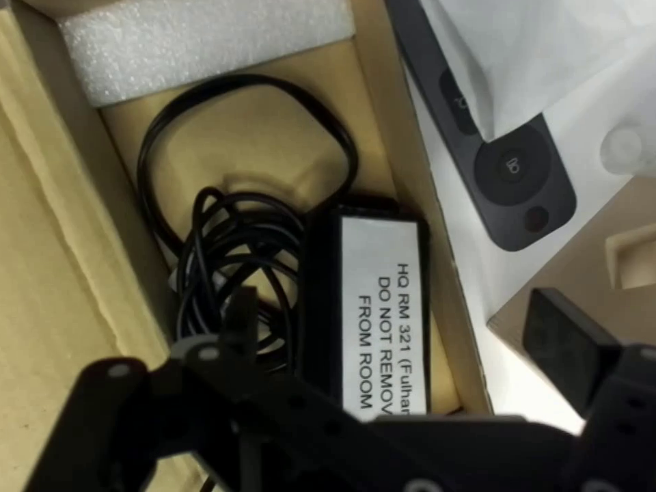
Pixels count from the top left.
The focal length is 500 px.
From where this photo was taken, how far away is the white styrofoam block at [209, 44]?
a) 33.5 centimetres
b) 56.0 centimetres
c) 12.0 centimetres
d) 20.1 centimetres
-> d
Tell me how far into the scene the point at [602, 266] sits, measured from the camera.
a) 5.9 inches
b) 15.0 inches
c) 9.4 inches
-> c
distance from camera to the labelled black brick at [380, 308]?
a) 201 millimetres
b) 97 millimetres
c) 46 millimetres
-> a
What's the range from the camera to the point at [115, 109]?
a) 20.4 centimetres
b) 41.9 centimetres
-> a
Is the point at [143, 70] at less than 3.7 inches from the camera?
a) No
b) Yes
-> a
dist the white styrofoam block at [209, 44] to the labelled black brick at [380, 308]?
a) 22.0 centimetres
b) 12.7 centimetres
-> b
